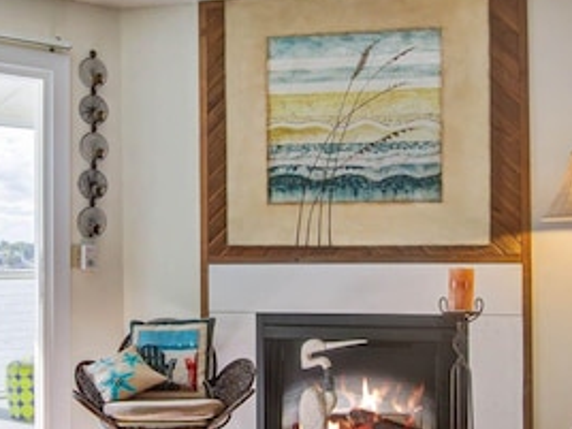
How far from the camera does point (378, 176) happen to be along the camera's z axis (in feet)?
10.9

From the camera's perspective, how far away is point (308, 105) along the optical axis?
3353 millimetres

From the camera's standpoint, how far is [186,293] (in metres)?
3.38

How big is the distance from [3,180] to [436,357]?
3304 millimetres

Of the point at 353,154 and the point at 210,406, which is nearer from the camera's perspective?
the point at 210,406

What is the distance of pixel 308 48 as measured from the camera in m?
3.36

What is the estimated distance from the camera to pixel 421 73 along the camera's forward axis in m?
3.34

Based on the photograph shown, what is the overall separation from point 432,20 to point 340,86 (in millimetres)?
502

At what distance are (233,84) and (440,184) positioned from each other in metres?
1.10

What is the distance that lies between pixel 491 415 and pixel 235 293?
1.29 m

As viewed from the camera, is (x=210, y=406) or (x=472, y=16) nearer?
(x=210, y=406)

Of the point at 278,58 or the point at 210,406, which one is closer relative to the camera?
the point at 210,406

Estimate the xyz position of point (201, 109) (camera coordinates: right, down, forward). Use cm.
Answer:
(-44, -52, 342)

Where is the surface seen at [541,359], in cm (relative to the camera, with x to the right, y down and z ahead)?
(113, 67, 327)

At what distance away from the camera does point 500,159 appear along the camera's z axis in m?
3.32

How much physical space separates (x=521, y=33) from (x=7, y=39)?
2379 millimetres

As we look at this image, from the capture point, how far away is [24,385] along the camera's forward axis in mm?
4236

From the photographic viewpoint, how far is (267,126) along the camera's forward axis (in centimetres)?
336

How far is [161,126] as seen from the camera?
11.3 feet

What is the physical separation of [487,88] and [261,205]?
116 centimetres

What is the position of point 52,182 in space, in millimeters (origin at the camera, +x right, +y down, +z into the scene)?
(-1147, -158, 3188)
